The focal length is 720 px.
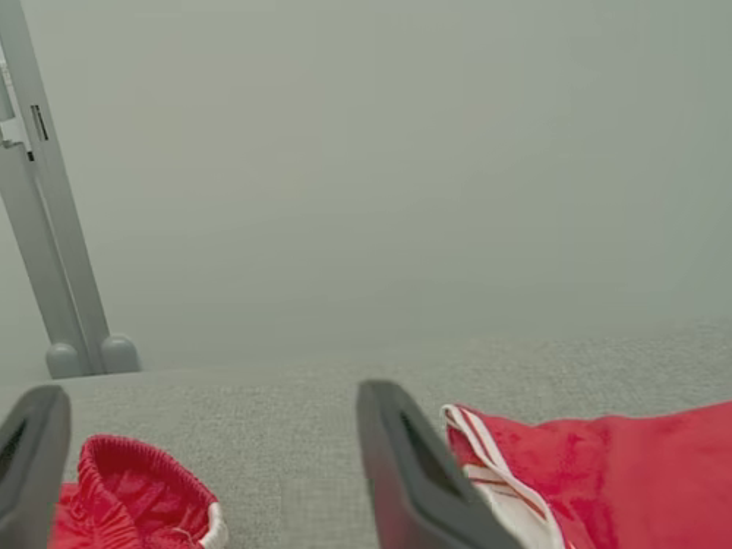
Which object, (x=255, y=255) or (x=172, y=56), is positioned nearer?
(x=172, y=56)

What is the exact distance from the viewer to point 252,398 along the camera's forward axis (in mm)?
414

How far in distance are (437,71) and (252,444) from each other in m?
0.460

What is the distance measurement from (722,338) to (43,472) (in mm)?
450

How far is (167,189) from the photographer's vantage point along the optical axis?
73.2 centimetres

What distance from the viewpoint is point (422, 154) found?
0.748 metres

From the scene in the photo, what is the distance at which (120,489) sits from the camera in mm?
279

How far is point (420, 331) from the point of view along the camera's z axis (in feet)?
2.696

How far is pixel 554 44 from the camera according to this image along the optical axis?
28.49 inches

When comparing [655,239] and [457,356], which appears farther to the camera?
[655,239]

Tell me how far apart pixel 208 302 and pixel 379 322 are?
18.8 cm

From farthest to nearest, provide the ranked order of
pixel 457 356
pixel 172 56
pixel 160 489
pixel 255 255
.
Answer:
pixel 255 255 > pixel 172 56 > pixel 457 356 > pixel 160 489

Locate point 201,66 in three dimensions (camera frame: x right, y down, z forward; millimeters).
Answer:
(-156, -197, 689)

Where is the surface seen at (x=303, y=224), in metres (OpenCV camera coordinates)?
(-0.065, -0.051, 0.761)

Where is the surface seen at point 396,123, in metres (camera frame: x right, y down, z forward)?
(0.024, -0.142, 0.733)

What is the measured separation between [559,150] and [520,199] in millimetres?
56

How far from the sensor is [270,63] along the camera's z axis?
2.285 feet

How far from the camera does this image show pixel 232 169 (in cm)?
73.1

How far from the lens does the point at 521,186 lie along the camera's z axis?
77.1 centimetres

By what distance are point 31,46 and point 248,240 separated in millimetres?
287

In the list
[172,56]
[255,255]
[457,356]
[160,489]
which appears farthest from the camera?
[255,255]

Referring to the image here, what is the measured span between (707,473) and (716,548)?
0.037 meters
